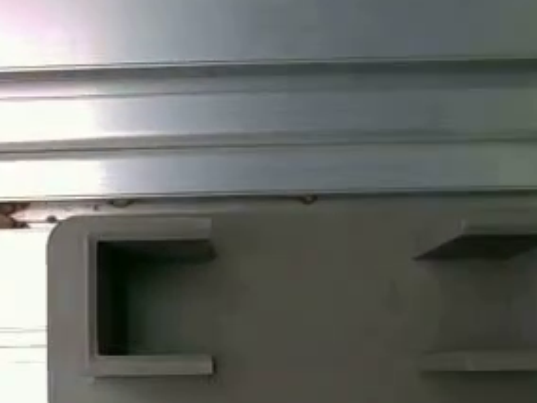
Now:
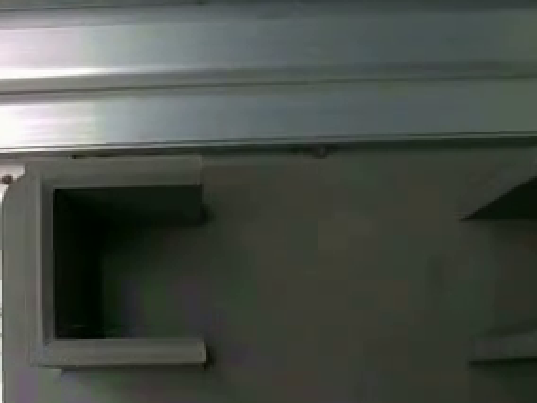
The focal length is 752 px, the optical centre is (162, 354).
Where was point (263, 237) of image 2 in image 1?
[259, 271]
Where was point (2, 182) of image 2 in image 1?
[48, 222]
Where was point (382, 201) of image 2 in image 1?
[354, 243]
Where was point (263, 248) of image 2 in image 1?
[259, 280]
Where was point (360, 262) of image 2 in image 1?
[335, 292]
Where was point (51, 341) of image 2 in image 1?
[94, 358]
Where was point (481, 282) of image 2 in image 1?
[431, 309]
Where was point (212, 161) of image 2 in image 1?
[218, 208]
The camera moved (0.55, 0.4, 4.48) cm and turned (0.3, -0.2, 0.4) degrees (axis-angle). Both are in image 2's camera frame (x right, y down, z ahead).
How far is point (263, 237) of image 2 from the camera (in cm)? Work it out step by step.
Same point in image 1: (259, 271)
Lens distortion: small
Without the rotation = (259, 271) rotated by (-0.3, 0.2, -0.4) degrees = (261, 274)
Parallax in y = 274 − 237 = 37 px
Pixels from centre = 274 − 354 = -80 px
Depth = (focal length × move down − pixels from centre × move ahead) ÷ parallax = (752 × 0.4 − (-80) × 4.48) ÷ 37 = (300.8 − (-358.4)) ÷ 37 = 659.2 ÷ 37 = 17.8 cm
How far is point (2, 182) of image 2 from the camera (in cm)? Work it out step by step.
Same point in image 1: (48, 222)
Lens distortion: small
Without the rotation = (48, 222) rotated by (-0.3, 0.2, -0.4) degrees = (50, 227)
Parallax in x = 50 − 2 = 48 px
Pixels from centre = 50 − 162 = -112 px
Depth = (focal length × move right − pixels from centre × move ahead) ÷ parallax = (752 × 0.55 − (-112) × 4.48) ÷ 48 = (413.6 − (-501.76)) ÷ 48 = 915.36 ÷ 48 = 19.1 cm
